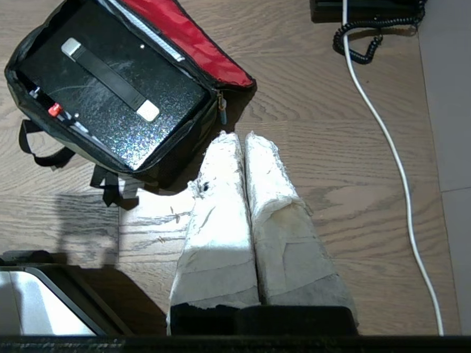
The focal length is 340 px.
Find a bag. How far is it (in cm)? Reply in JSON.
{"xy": [187, 138], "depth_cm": 53.2}
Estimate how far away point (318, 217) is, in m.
0.640
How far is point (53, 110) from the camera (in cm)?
54.8
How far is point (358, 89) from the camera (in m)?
0.679
